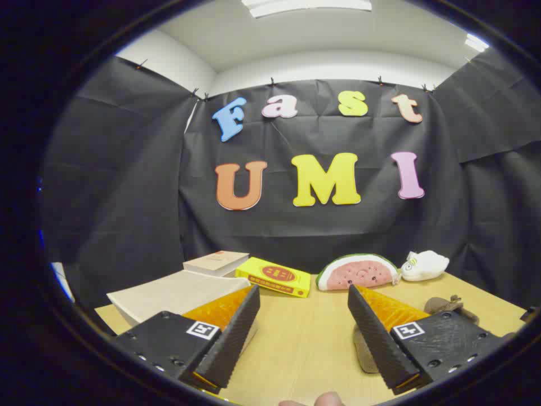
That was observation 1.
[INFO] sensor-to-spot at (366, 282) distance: 20.3 in
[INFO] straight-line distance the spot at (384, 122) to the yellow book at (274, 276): 43.9 in
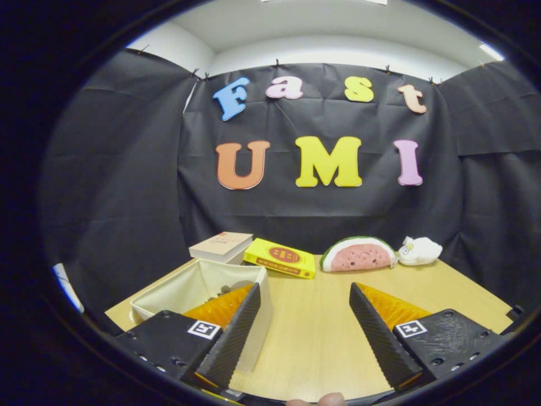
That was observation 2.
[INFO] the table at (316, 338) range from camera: 10.6 in
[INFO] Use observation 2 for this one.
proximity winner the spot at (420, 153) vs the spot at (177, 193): the spot at (420, 153)
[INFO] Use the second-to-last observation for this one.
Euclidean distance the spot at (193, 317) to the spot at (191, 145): 50.1 in
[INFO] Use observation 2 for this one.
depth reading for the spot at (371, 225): 34.3 in
